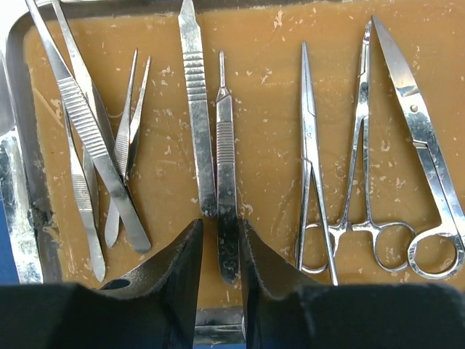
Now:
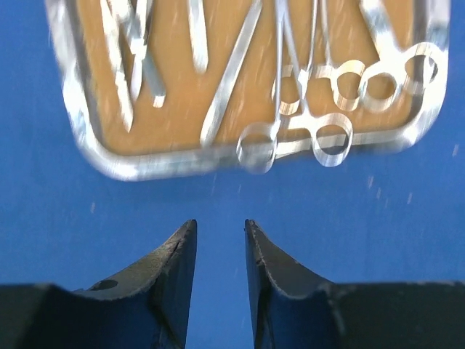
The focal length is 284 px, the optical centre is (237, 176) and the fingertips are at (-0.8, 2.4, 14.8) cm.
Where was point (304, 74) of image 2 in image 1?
[334, 232]
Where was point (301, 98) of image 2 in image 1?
[329, 258]
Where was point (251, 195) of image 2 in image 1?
out of view
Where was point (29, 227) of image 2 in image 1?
out of view
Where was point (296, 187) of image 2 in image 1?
out of view
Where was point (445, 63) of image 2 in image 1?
out of view
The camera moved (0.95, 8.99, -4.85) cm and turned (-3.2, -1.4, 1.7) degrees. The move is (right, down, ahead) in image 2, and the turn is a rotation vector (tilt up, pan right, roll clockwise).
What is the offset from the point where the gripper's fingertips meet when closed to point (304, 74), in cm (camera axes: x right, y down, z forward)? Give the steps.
Match in image 1: (334, 232)
Lens distortion: small
With the camera's turn undone = (334, 232) rotated by (3.2, 1.4, -1.7) degrees = (342, 213)
Parallax in y = 213 - 74 = 139 px
Pixels from centre = 213 - 176 = 37 px
Depth = (focal length × move down - pixels from centre × move ahead) / parallax = (284 × 8.99 - 37 × (-4.85)) / 139 = (2553.16 - (-179.45)) / 139 = 2732.61 / 139 = 19.7 cm
Right of the camera = (x - centre x) × depth / focal length = (304 - 237) × 19.7 / 284 = 4.6 cm
Down from the camera = (y - centre y) × depth / focal length = (74 - 176) × 19.7 / 284 = -7.1 cm
From the fingertips = (right, down, depth) - fingertips = (4.6, -7.1, 19.7) - (-0.8, 2.4, 14.8) = (5.4, -9.5, 4.9) cm
Between the fingers? no
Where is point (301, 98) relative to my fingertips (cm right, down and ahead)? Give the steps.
Match in image 1: (329, 258)
Lens distortion: small
With the camera's turn undone = (329, 258) rotated by (3.2, 1.4, -1.7) degrees = (338, 239)
Parallax in y = 239 - 98 = 141 px
Pixels from centre = 239 - 176 = 63 px
Depth = (focal length × move down - pixels from centre × move ahead) / parallax = (284 × 8.99 - 63 × (-4.85)) / 141 = (2553.16 - (-305.55)) / 141 = 2858.71 / 141 = 20.3 cm
Right of the camera = (x - centre x) × depth / focal length = (301 - 237) × 20.3 / 284 = 4.6 cm
Down from the camera = (y - centre y) × depth / focal length = (98 - 176) × 20.3 / 284 = -5.6 cm
From the fingertips = (right, down, depth) - fingertips = (4.6, -5.6, 20.3) - (-0.8, 2.4, 14.8) = (5.4, -8.0, 5.5) cm
Between the fingers? no
